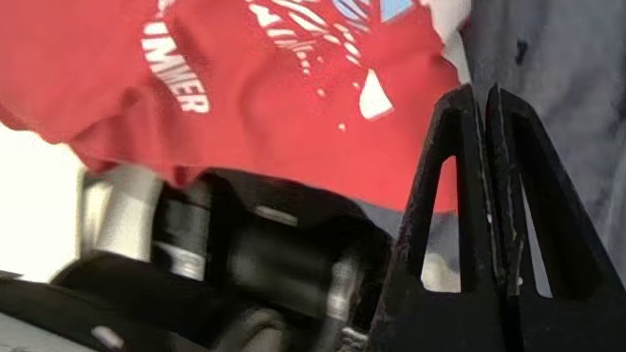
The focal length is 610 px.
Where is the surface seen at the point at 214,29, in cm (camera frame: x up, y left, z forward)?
(5.0, 3.3, 21.7)

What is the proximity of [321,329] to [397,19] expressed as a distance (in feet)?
2.134

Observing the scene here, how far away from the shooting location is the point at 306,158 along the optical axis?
0.241m

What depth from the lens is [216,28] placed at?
8.55 inches

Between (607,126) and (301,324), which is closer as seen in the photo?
(607,126)

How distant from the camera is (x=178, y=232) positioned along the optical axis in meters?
0.852

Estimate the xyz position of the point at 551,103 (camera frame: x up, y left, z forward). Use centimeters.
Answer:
(2.6, -8.5, 20.9)

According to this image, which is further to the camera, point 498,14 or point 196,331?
point 196,331

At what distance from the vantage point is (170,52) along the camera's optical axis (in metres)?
0.228

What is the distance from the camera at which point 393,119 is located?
0.213 meters

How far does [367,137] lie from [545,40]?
0.073 meters

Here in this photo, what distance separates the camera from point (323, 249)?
76.0 cm

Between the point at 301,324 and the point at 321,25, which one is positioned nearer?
the point at 321,25

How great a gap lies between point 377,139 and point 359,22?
0.045 m

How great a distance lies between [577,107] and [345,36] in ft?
0.282

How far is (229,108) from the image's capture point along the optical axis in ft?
0.786

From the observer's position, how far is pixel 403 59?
0.649ft

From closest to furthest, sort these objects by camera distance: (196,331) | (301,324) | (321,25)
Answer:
(321,25) → (196,331) → (301,324)

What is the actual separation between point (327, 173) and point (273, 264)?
0.573 m

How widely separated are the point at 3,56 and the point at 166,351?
9.33 inches

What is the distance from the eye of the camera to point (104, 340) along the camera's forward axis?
441 millimetres

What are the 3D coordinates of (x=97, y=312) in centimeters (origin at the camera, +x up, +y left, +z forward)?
(-9.5, 14.8, 47.4)

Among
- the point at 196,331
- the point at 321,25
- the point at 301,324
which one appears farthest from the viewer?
the point at 301,324
